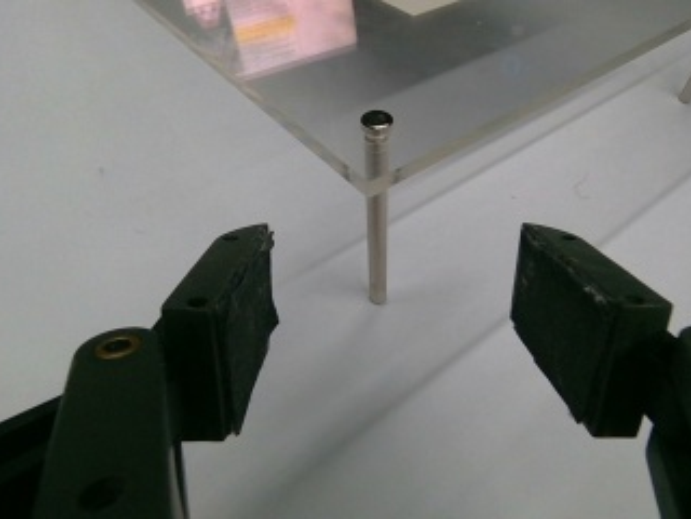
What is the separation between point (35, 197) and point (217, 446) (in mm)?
116

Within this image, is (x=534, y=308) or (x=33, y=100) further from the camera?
(x=33, y=100)

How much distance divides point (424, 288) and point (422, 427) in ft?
0.159

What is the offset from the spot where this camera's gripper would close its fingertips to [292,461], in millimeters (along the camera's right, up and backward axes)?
(-30, -55, -22)

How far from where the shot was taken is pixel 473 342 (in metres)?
0.157

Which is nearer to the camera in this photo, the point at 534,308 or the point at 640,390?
the point at 640,390

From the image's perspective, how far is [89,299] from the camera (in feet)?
0.511

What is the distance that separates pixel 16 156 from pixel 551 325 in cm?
20.0

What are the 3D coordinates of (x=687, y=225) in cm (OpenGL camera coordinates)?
(14.8, 1.4, -19.5)

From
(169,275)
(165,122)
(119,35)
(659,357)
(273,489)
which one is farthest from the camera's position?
(119,35)

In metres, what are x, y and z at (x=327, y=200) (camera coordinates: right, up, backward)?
(-0.007, 0.023, -0.186)

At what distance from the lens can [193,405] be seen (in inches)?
2.97

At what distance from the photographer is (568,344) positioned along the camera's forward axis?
0.082 meters

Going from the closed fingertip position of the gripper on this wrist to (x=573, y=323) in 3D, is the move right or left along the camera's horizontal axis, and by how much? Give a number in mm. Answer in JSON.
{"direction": "right", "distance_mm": 26}

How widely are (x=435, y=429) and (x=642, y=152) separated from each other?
17.3 centimetres

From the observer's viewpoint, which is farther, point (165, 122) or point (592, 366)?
point (165, 122)

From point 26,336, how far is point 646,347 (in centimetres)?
16.5

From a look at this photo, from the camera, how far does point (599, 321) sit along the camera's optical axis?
0.073 meters

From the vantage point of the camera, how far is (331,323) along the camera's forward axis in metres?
0.157

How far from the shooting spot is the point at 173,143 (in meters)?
0.196

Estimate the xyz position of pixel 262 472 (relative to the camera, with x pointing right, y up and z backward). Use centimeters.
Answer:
(-2.3, -5.9, -13.1)

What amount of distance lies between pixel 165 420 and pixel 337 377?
0.094 m

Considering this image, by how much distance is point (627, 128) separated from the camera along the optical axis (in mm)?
227

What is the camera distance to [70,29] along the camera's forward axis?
0.756 ft

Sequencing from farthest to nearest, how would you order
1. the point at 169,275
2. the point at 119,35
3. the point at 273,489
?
the point at 119,35, the point at 169,275, the point at 273,489

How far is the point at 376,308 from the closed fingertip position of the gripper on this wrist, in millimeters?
53

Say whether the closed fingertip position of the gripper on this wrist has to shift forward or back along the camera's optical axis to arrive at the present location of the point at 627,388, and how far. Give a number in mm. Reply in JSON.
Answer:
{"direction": "back", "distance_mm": 37}
